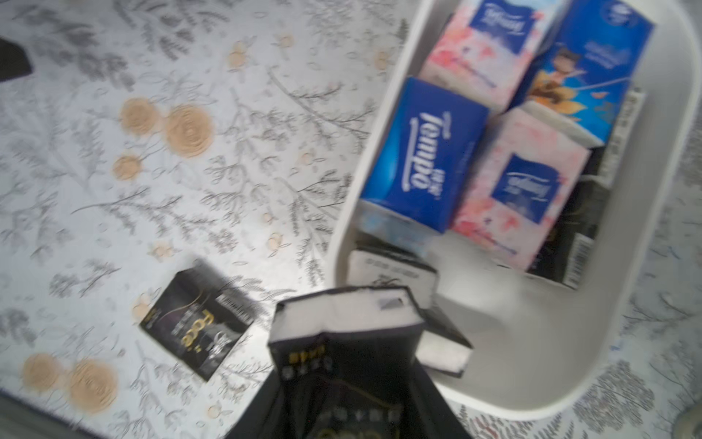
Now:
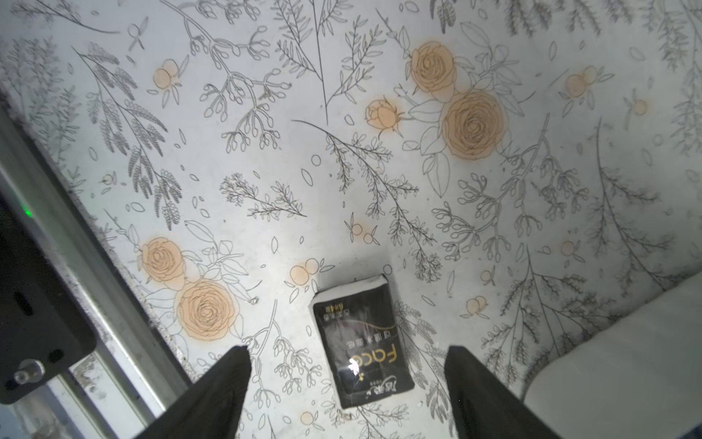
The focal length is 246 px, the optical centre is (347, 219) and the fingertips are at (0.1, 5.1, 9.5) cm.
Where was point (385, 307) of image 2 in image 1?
[185, 289]
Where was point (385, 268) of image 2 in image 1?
[195, 263]
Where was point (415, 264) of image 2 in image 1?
[214, 245]
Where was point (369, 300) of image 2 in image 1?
[172, 291]
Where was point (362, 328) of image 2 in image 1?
[177, 314]
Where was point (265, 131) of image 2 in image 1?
[57, 233]
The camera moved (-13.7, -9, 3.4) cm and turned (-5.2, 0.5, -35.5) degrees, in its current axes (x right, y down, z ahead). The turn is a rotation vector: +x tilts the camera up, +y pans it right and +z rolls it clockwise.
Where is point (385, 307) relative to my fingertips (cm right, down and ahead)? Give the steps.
In image 1: (185, 289)
Lens distortion: small
With the camera's turn undone = (185, 289) rotated by (5.2, -0.5, 35.5) degrees = (179, 160)
Disparity in x = 179 - 385 = -206 px
Pixels from centre = 179 - 347 = -168 px
Depth = (focal length · move right - pixels from centre · move ahead) / disparity = (246 · (-13.7) - (-168) · 3.4) / (-206) = (-3370.2 - (-571.2)) / (-206) = -2799 / (-206) = 13.6 cm
Right of the camera ≈ 2.1 cm
Down from the camera ≈ 4.5 cm
From the fingertips = (right, down, depth) - fingertips = (2.1, 4.5, 13.6) - (0.1, 5.1, 9.5) = (2.0, -0.6, 4.1) cm
Between the fingers? no
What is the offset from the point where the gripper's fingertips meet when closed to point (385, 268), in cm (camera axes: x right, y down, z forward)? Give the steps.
In image 1: (195, 263)
Lens distortion: small
With the camera's turn undone = (195, 263) rotated by (5.2, -0.5, 35.5) degrees = (201, 144)
Disparity in x = 201 - 385 = -184 px
Pixels from centre = 201 - 347 = -146 px
Depth = (focal length · move right - pixels from centre · move ahead) / disparity = (246 · (-13.7) - (-146) · 3.4) / (-184) = (-3370.2 - (-496.4)) / (-184) = -2873.8 / (-184) = 15.6 cm
Right of the camera ≈ 2.4 cm
Down from the camera ≈ 2.9 cm
From the fingertips = (right, down, depth) - fingertips = (2.4, 2.9, 15.6) - (0.1, 5.1, 9.5) = (2.3, -2.2, 6.1) cm
Between the fingers? no
